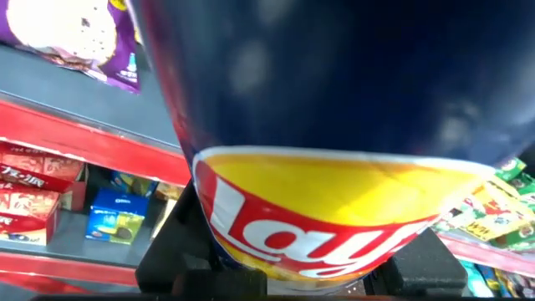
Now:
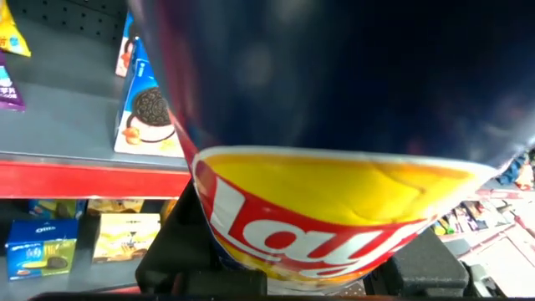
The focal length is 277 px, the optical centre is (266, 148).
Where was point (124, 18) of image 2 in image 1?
hidden
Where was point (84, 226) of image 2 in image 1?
[152, 206]
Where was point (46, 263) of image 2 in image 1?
[115, 231]
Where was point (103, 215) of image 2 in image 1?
[169, 200]
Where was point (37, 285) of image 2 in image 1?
[104, 248]
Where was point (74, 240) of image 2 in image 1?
[142, 217]
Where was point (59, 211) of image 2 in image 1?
[134, 187]
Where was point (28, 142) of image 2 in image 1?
[138, 123]
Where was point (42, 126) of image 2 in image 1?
[149, 110]
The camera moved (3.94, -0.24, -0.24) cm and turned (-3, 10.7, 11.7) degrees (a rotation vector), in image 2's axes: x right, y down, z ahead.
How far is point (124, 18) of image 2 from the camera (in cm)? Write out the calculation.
Match in image 1: hidden, so can't triangulate
Depth by eye ≈ 46.5 cm
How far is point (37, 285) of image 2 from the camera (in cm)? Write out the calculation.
Match in image 1: (104, 248)
Lens distortion: small
Corrected for the turn = (104, 248) rotated by (3, -10.7, -11.7) degrees = (57, 283)
Parallax in x = 57 - 37 = 20 px
Pixels from centre = 57 - 266 = -209 px
Depth = (focal length × move right - pixels from centre × move ahead) / parallax = (277 × 3.94 - (-209) × (-0.24)) / 20 = (1091.38 - 50.16) / 20 = 1041.22 / 20 = 52.1 cm
